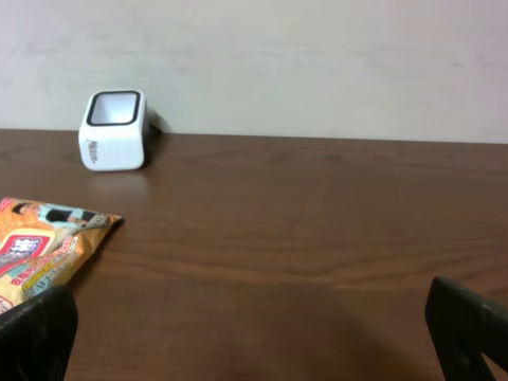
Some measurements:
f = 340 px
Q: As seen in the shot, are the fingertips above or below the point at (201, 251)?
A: below
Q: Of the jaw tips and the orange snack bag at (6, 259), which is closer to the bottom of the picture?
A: the jaw tips
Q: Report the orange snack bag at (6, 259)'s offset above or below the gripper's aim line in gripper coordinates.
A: down: 112 mm
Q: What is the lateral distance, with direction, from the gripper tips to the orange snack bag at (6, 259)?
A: left: 214 mm
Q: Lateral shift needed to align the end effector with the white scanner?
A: left: 183 mm
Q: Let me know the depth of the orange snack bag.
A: 303 mm
